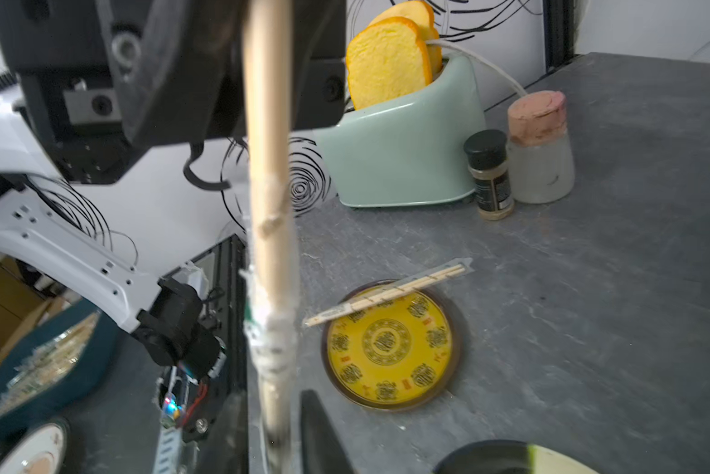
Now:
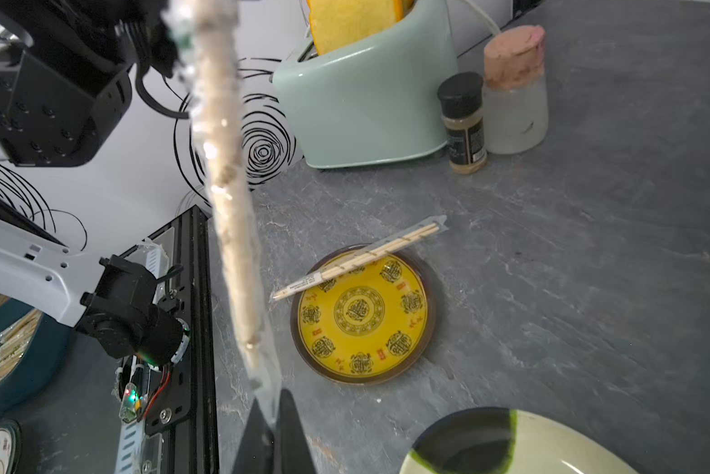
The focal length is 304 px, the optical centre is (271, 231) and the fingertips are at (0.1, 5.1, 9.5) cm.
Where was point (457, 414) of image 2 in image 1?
[477, 445]
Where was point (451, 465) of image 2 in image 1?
out of view
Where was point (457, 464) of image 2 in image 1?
out of view
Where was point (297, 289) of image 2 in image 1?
[327, 317]
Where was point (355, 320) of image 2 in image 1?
[382, 350]
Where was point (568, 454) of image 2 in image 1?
out of view
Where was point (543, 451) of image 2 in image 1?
out of view
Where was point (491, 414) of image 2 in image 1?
[510, 447]
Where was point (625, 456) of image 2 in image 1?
out of view
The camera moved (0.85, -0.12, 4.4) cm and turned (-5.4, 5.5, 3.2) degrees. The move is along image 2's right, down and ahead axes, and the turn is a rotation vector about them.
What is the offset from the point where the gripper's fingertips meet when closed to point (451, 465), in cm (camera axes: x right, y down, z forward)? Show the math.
Match in image 1: out of view, so can't triangulate
Estimated depth ≈ 21.7 cm
Right of the camera ≈ 12.9 cm
Down from the camera ≈ 15.6 cm
From the fingertips = (right, down, depth) - fingertips = (12.9, 15.6, 21.7) - (0.1, 5.1, 9.5) = (12.8, 10.5, 12.2) cm
Between the fingers? no
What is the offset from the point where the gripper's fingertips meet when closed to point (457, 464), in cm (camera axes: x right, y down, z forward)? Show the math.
Match in image 1: out of view, so can't triangulate
Estimated depth ≈ 21.6 cm
Right of the camera ≈ 13.2 cm
Down from the camera ≈ 15.4 cm
From the fingertips = (right, down, depth) - fingertips = (13.2, 15.4, 21.6) - (0.1, 5.1, 9.5) = (13.1, 10.3, 12.1) cm
Between the fingers? no
